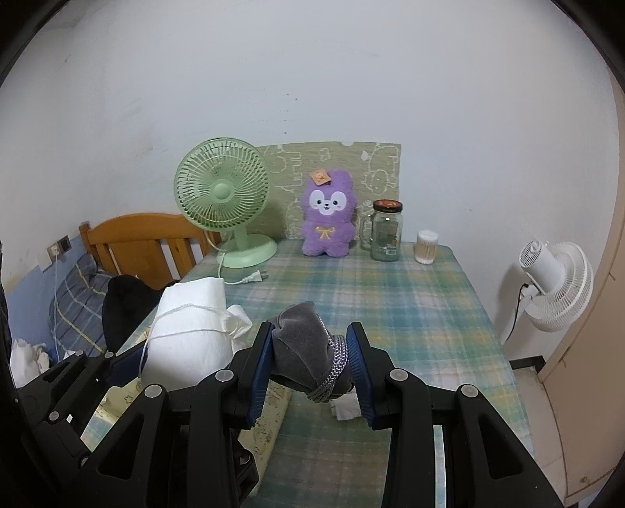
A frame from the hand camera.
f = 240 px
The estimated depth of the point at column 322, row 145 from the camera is 22.6 in.
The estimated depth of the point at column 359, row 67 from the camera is 17.3 in.
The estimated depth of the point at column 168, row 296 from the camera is 5.3 in.
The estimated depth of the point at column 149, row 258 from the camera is 33.7 in.
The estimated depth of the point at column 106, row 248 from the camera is 35.3 in.
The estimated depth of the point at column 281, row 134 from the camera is 22.5 in.
